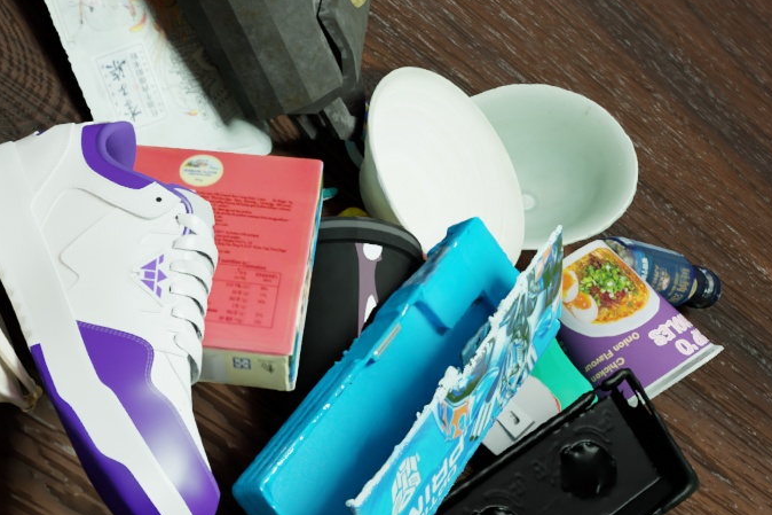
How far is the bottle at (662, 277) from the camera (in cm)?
97.4
